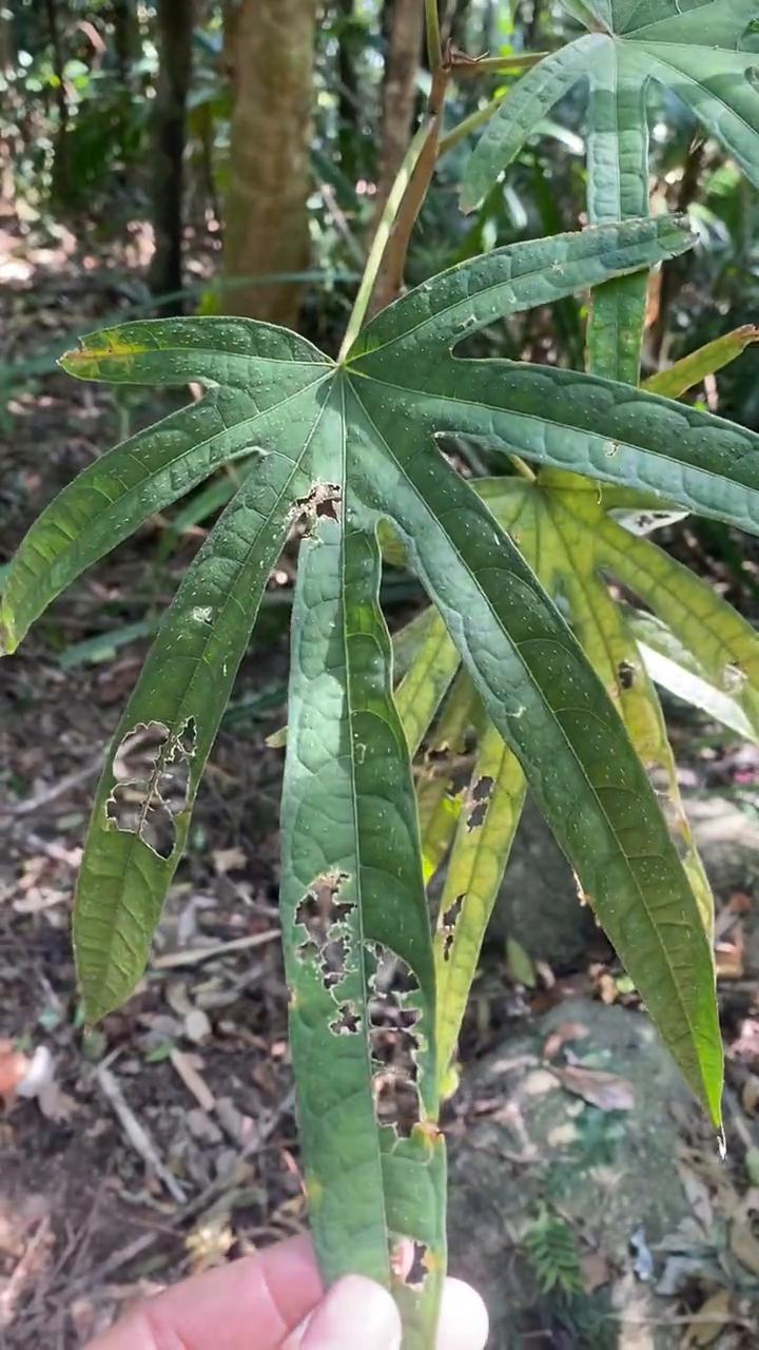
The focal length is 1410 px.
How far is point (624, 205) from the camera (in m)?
0.30
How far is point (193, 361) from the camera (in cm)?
30.1
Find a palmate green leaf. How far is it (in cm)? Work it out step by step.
Position in the image: (349, 925)
Endpoints: (335, 425), (409, 1344)
Apparent span = sqrt((409 - 335)^2 + (1344 - 425)^2) = 922 px
Physical span: about 17.5 cm
Distance = focal length * physical span / apparent span = 1410 * 17.5 / 922 = 26.8 cm
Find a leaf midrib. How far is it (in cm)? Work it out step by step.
Position in the image: (356, 827)
Endpoints: (344, 388), (384, 1232)
Apparent span = sqrt((384 - 344)^2 + (1232 - 388)^2) = 845 px
Physical span: about 17.0 cm
Distance = focal length * physical span / apparent span = 1410 * 17.0 / 845 = 28.4 cm
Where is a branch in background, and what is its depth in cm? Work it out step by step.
Position in the image: (412, 200)
Endpoints: (374, 313), (447, 65)
Apparent span = sqrt((447 - 374)^2 + (313 - 65)^2) = 259 px
Physical span: about 6.5 cm
Distance = focal length * physical span / apparent span = 1410 * 6.5 / 259 = 35.4 cm
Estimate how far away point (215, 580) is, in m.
0.29
